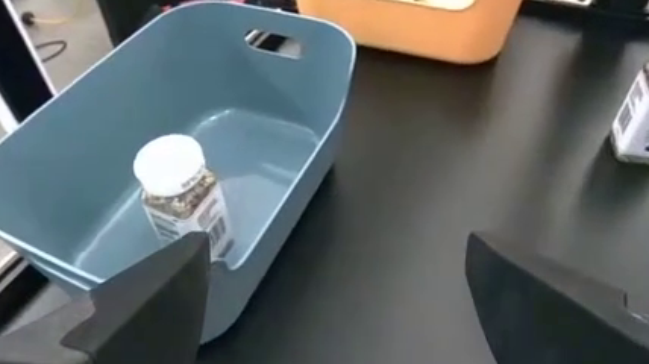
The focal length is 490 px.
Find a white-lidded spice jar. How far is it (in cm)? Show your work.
Location: (185, 207)
Edges: (144, 209), (220, 188)
Apparent size = √((220 - 144)² + (209 - 188)²) = 79 px
Real size ≈ 5.4 cm
Depth = focal length × real size / apparent size = 490 × 5.4 / 79 = 33.5 cm
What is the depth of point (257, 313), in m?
0.363
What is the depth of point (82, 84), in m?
0.379
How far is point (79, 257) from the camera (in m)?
0.399
